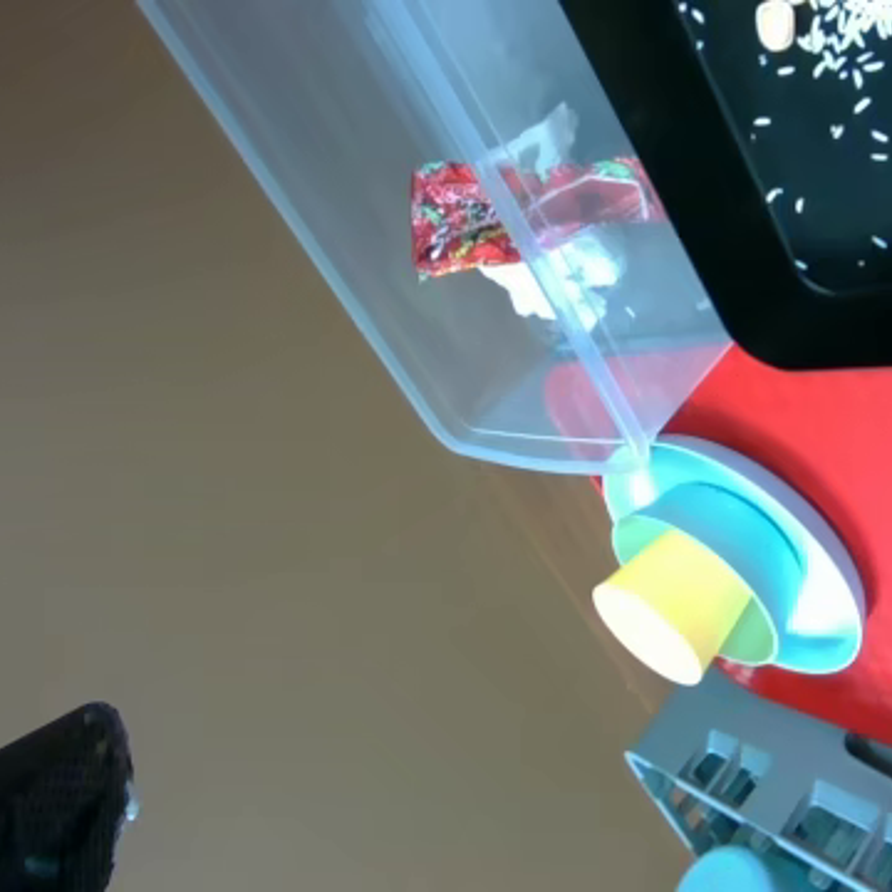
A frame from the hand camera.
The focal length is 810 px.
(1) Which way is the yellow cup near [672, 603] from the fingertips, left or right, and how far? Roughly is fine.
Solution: Something like 8 centimeters to the right.
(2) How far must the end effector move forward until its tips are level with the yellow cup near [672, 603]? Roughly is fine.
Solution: It's 28 centimeters.
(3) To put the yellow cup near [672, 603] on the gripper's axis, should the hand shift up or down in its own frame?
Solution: In the end effector's frame, the vertical direction toward the yellow cup near [672, 603] is down.
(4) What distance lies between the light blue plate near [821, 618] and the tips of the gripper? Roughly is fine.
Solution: The light blue plate near [821, 618] is 41 centimeters away.
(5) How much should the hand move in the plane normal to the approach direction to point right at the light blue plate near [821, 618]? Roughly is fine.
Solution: To center the light blue plate near [821, 618] on the tool axis, the gripper moves 18 centimeters to the right and 21 centimeters down.
